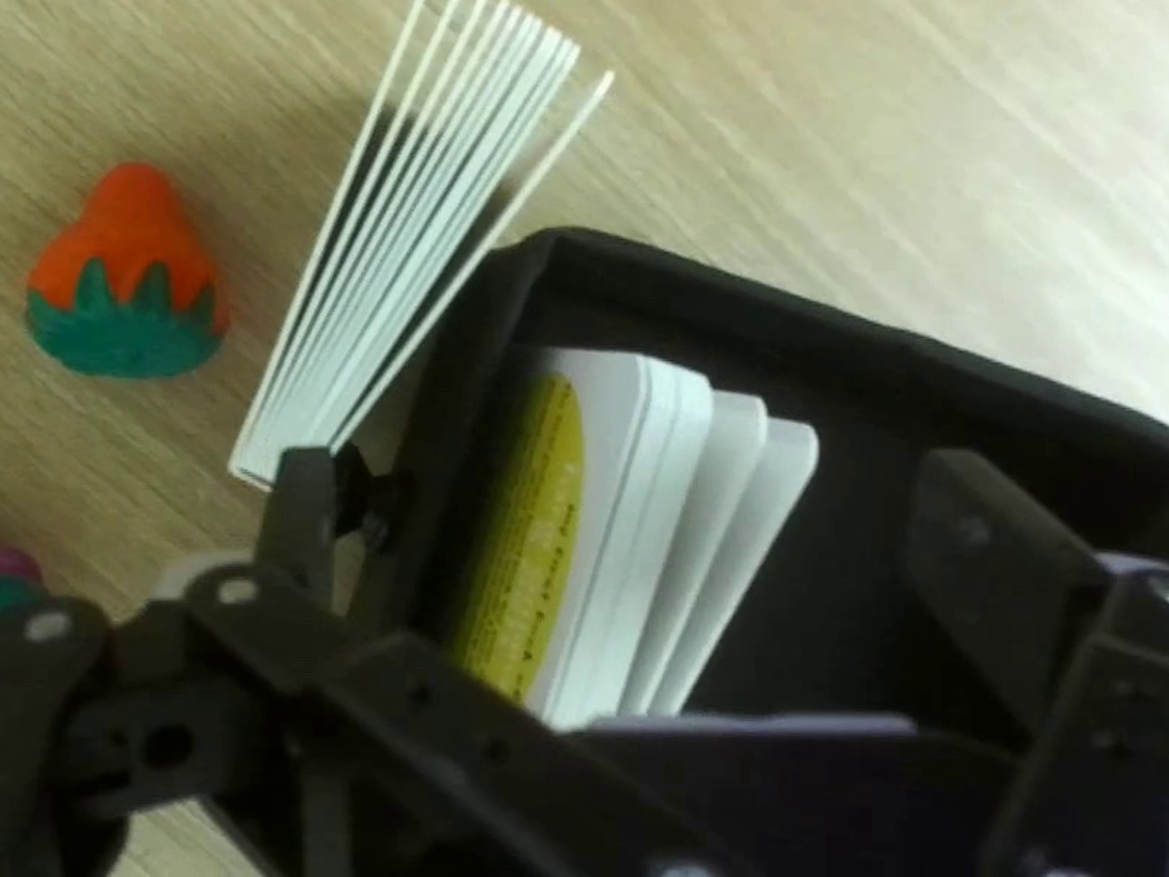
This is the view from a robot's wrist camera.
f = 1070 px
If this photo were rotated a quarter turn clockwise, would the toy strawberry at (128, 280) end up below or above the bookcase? above
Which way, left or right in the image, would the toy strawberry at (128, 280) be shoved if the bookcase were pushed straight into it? left
